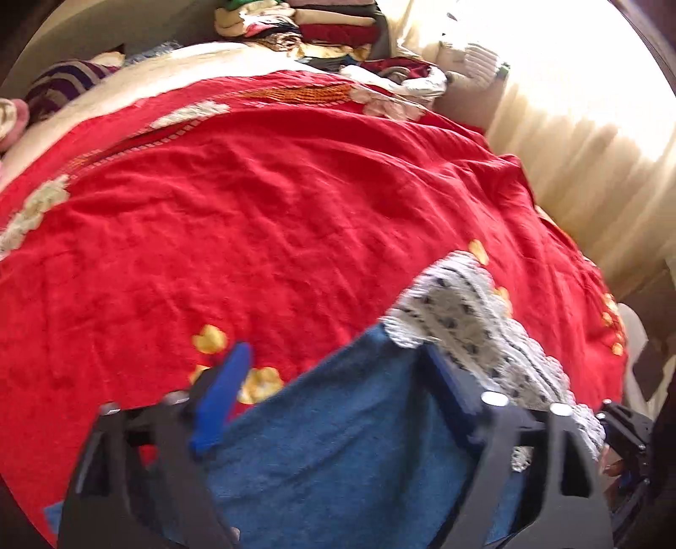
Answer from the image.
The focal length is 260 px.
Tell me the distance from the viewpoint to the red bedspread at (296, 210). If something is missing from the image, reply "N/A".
approx. 16.6 centimetres
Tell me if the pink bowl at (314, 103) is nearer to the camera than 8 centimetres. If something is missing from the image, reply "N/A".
N/A
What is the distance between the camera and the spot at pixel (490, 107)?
approx. 95.6 centimetres
